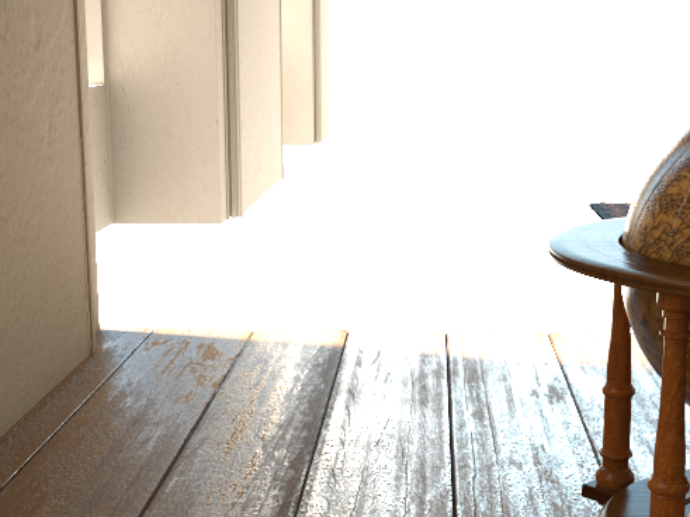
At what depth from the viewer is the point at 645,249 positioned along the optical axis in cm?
297

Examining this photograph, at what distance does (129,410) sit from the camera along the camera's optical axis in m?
5.09

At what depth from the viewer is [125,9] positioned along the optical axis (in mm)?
10077

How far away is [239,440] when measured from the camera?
471cm

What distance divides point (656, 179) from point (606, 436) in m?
0.91

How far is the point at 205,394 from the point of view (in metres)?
5.33

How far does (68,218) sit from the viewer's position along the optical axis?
18.6ft

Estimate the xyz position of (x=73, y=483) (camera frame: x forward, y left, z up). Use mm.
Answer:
(4250, 928, -773)

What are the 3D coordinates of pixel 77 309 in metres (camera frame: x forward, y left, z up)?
(5.82, 1.25, -0.24)

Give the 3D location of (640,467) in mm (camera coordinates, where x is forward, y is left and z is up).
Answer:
(4383, -1046, -740)

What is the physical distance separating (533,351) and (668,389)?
3297 millimetres

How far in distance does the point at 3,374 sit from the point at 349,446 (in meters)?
1.37

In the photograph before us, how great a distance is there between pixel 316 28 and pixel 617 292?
15101mm

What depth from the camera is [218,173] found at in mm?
10252

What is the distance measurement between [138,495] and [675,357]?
2.07 metres

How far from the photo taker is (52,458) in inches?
178

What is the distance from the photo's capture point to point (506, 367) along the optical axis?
5.77 metres
